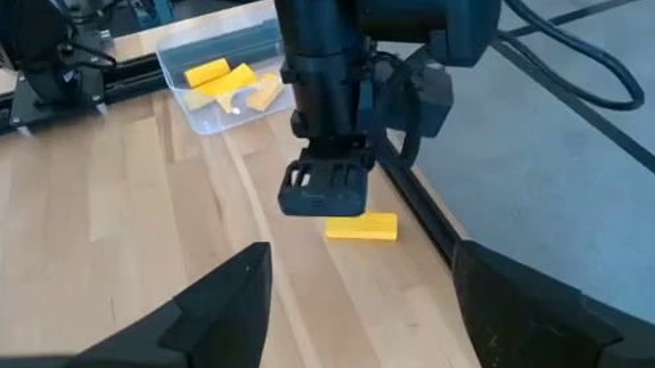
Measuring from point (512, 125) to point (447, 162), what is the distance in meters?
0.34

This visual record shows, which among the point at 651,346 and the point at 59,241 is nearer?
the point at 651,346

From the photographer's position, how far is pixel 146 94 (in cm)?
64.1

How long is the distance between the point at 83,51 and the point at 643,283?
1.46 meters

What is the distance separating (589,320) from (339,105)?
0.25m

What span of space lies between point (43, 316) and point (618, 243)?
1.47 metres

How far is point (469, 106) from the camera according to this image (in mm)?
1788

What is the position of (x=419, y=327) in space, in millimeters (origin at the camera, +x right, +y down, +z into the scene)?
(81, 127, 382)

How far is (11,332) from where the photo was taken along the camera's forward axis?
1.334 ft

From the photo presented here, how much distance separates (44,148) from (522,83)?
1.81 metres

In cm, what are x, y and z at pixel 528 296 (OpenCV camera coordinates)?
(3.5, 1.9, 7.4)

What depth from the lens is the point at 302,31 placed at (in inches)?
10.55

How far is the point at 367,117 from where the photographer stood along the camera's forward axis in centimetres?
30.9

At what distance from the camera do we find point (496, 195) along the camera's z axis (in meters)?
1.47

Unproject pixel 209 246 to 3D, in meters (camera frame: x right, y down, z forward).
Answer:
(-0.125, 0.066, 0.457)

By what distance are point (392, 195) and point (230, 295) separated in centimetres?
41.7

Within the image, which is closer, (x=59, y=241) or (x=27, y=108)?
(x=59, y=241)

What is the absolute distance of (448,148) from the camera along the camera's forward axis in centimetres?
164.2

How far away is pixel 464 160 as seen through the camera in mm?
1593

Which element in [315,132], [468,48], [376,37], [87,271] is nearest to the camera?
[468,48]

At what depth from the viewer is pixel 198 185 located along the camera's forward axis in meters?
0.52

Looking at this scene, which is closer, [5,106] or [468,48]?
[468,48]

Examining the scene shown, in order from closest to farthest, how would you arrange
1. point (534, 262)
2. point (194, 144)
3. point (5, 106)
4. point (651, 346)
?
point (651, 346), point (194, 144), point (5, 106), point (534, 262)
